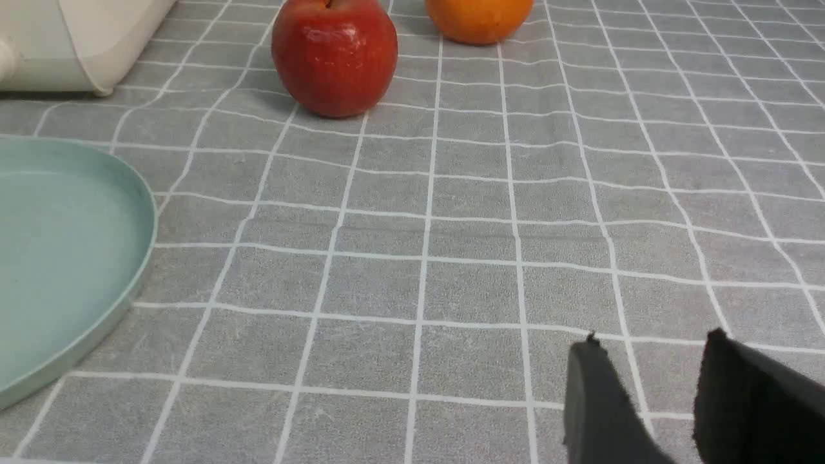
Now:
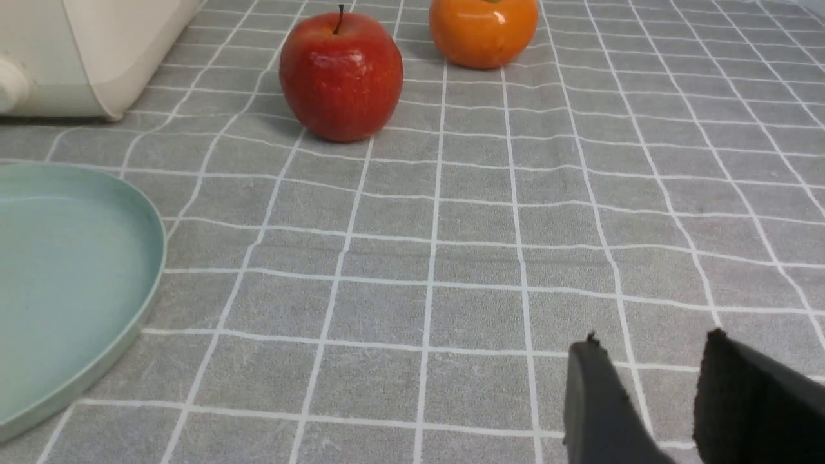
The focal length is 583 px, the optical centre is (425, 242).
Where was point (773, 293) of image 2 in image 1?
[768, 268]
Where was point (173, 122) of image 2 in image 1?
[164, 97]
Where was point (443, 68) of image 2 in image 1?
[439, 44]
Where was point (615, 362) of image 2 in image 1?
[609, 338]
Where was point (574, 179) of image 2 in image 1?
[570, 155]
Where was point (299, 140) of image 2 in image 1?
[292, 116]
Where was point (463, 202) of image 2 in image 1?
[458, 178]
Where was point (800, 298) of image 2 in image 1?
[795, 272]
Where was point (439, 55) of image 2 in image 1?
[434, 30]
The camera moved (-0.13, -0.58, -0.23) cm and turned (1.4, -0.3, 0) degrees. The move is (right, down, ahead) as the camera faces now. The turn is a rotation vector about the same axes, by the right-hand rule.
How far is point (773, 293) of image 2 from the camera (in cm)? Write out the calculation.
In image 1: (768, 268)
Lens distortion: small
Corrected for the turn = (768, 268) rotated by (-1.4, 0.3, 0) degrees = (773, 282)
Disparity in y = 282 - 293 = -11 px
Pixels from centre = 282 - 242 = 40 px
Depth = (focal length * move down - pixels from centre * move ahead) / disparity = (583 * (-0.58) - 40 * (-0.23)) / (-11) = (-338.14 - (-9.2)) / (-11) = -328.94 / (-11) = 29.9 cm
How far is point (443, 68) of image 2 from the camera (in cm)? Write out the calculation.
In image 1: (439, 44)
Lens distortion: small
Corrected for the turn = (439, 44) rotated by (-1.4, 0.3, 0) degrees = (442, 60)
Disparity in y = 60 - 68 = -8 px, too small to triangulate
Depth by eye ~ 49.0 cm
